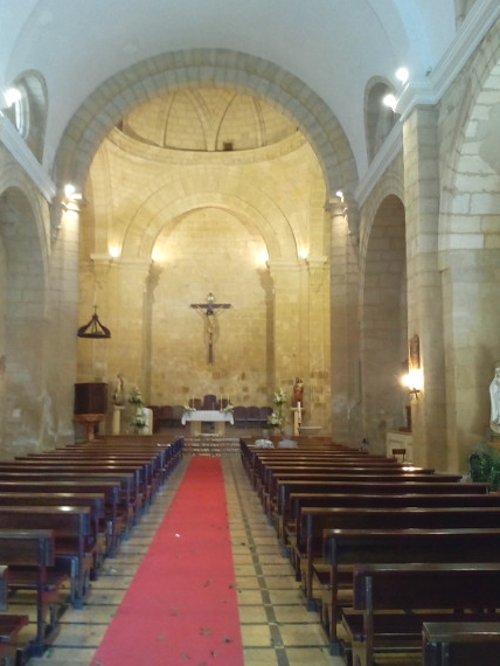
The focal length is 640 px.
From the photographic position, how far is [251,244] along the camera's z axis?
2518 cm

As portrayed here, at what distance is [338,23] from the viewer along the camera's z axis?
13128 millimetres

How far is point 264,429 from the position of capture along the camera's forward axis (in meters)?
22.6

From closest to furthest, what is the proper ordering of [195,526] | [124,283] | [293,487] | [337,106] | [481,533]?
[481,533] → [293,487] → [195,526] → [337,106] → [124,283]

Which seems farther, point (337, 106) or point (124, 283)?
point (124, 283)

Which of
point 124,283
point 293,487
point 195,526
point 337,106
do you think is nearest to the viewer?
point 293,487

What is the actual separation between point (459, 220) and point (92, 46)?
357 inches

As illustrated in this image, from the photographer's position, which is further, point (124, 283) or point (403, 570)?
point (124, 283)

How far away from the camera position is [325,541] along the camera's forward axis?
4.06 meters

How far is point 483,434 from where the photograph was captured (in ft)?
32.0

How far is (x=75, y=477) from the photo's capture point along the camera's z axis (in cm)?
686

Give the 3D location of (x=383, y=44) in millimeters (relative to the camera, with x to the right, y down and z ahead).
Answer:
(2524, -5439, 12079)

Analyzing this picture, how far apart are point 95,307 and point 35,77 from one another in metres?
7.90

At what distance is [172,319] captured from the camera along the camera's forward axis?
2475cm

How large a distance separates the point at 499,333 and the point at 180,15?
10.2 meters

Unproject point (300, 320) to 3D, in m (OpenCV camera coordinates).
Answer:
(1.81, -0.45, 23.07)

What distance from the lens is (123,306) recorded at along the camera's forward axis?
23.0m

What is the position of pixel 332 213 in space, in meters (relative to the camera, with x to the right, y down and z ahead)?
(2.09, -3.05, 16.33)

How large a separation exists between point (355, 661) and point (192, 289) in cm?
2180

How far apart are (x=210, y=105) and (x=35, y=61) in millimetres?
11412

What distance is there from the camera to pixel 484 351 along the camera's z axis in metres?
9.95

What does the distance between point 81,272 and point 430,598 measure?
21105 millimetres
